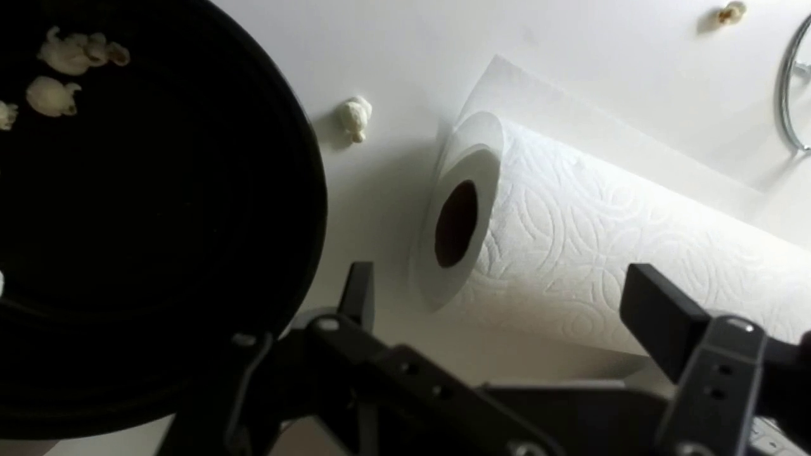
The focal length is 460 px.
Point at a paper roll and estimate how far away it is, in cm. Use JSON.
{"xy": [573, 219], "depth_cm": 22.3}
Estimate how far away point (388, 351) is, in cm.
9.7
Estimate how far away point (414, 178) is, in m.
0.27
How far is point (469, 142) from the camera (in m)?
0.25
